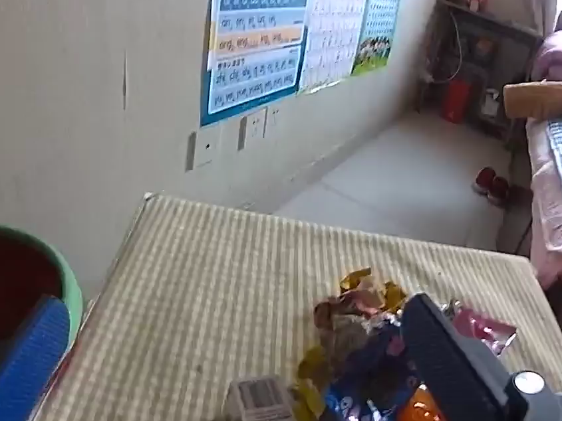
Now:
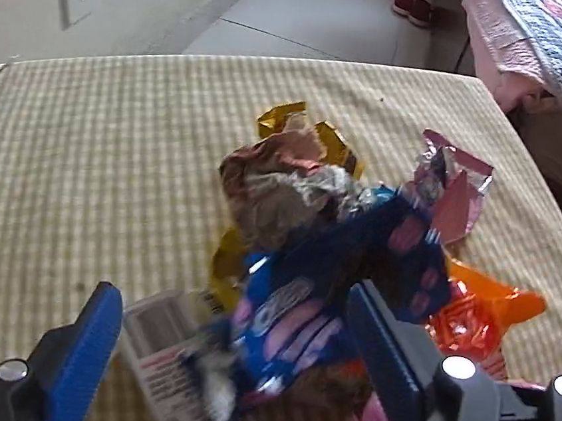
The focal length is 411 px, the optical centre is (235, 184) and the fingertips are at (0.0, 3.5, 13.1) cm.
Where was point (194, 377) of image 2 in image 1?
out of view
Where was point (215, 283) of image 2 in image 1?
[297, 382]
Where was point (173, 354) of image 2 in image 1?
[269, 411]
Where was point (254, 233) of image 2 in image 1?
[332, 351]
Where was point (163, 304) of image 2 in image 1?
[266, 380]
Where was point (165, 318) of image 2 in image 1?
[266, 389]
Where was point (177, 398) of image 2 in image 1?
out of view
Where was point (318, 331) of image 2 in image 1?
[373, 417]
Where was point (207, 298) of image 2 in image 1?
[290, 390]
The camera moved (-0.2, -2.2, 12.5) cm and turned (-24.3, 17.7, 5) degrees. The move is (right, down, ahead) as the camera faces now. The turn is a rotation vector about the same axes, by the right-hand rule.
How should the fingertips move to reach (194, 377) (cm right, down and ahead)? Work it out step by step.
Same point in image 1: out of view, so can't triangulate
Depth by eye ≈ 15.9 cm
Right of the camera ≈ -1.7 cm
Down from the camera ≈ 8.2 cm
From the fingertips = (right, down, depth) − fingertips = (-1.7, 8.2, 15.9) − (0.0, 3.5, 13.1) = (-1.7, 4.7, 2.8) cm
Between the fingers? no
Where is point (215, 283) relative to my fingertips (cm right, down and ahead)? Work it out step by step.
Same point in image 1: (297, 382)
Lens distortion: too large to triangulate
Depth by eye ≈ 20.5 cm
Right of the camera ≈ -1.0 cm
Down from the camera ≈ 5.1 cm
From the fingertips = (right, down, depth) − fingertips = (-1.0, 5.1, 20.5) − (0.0, 3.5, 13.1) = (-1.0, 1.6, 7.4) cm
Between the fingers? no
